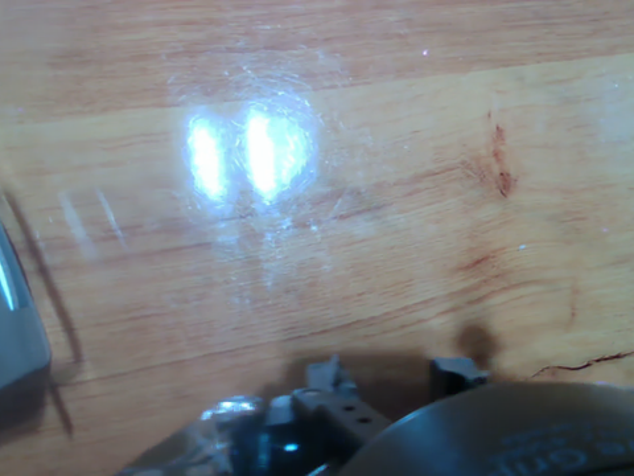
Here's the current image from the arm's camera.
What's the depth to the surface at (481, 241)? Round it.
About 44 centimetres
Along the viewing direction, how far away is the surface at (595, 222)? Round it.
About 45 centimetres
How much distance separates the camera from the surface at (189, 368)? Round it.
About 43 centimetres
How far away from the viewer does the surface at (560, 171) sit? Round it.
About 45 centimetres
How far is the surface at (382, 191) from where the picture was taken? Round it.
About 44 centimetres
